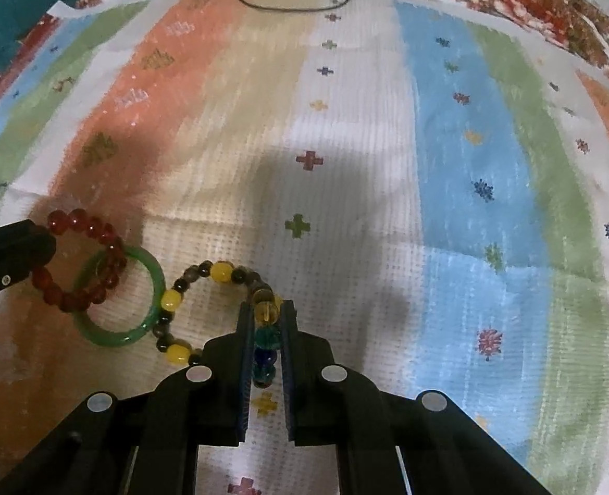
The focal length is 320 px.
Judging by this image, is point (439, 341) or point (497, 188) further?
point (497, 188)

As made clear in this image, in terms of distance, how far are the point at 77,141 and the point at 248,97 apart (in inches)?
6.73

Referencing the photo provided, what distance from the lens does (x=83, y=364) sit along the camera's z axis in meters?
0.166

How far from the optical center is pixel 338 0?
1.111ft

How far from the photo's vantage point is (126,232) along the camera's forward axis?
207mm

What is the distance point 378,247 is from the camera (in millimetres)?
200

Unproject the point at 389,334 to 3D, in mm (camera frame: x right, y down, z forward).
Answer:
(50, 51, 180)

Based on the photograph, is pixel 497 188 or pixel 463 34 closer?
pixel 497 188

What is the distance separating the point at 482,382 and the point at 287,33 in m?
0.373

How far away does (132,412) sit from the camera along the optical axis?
0.063 m

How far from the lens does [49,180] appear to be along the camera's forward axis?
22.0cm

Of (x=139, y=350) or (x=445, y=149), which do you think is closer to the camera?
(x=139, y=350)

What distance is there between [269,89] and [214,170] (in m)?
0.098

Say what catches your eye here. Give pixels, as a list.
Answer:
- multicolour bead bracelet [264,334]

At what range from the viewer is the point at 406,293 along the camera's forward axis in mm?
188

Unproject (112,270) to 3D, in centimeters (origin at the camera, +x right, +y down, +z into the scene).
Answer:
(-12.7, 1.7, 18.6)

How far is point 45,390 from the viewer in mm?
151

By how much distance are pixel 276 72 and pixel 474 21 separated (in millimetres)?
351
